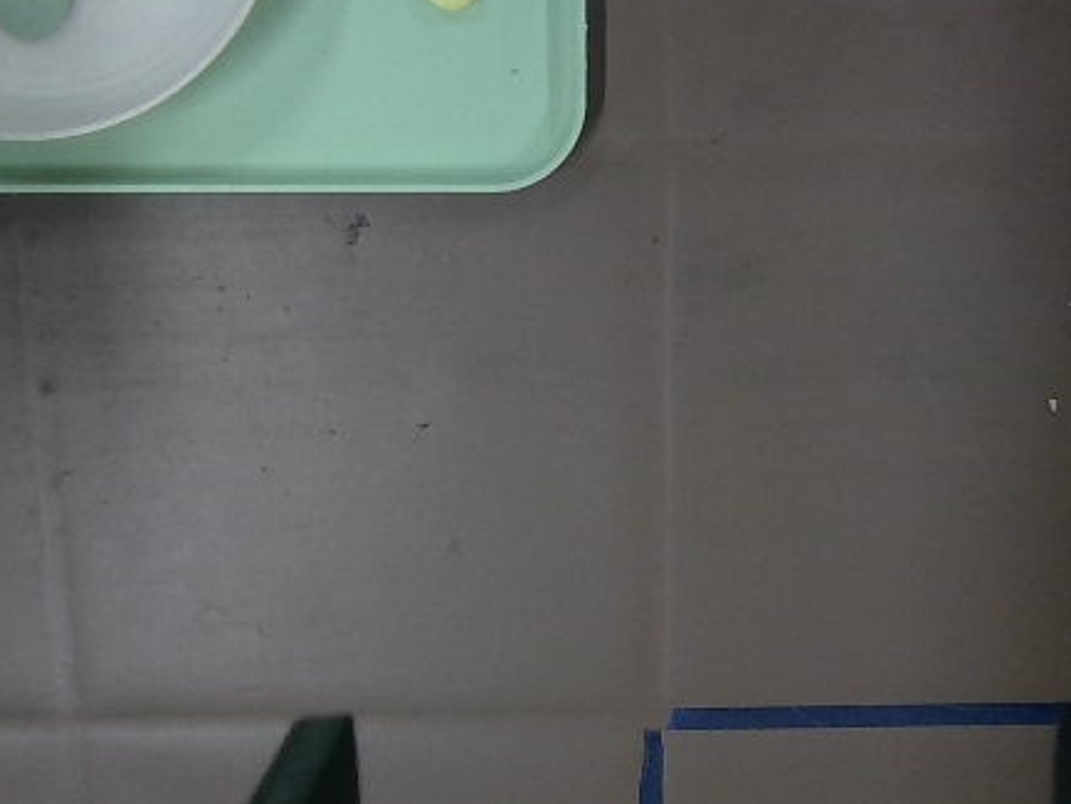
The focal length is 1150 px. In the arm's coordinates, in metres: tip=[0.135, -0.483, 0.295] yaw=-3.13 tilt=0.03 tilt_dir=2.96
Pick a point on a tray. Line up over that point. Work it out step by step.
Tray: pixel (349, 85)
Spot straight below the gripper: (633, 394)
Gap right in the picture: about -0.105 m
Gap up in the picture: about 0.122 m
Picture right, in the arm's axes = (cos(yaw), sin(yaw)) = (cos(-3.13), sin(-3.13)) = (-1.000, -0.012)
Picture up, in the arm's axes = (-sin(yaw), cos(yaw)) = (0.012, -1.000)
Move = gap right * picture right + gap up * picture up = -0.105 * (-1.000, -0.012) + 0.122 * (0.012, -1.000) = (0.106, -0.121) m
Target = tip + move = (0.135, -0.483) + (0.106, -0.121) = (0.241, -0.604) m
Distance to move = sqrt(0.106^2 + (-0.121)^2) = 0.161 m
Lined up before moving (within 0.02 m)? 0.161 >= 0.02, so no
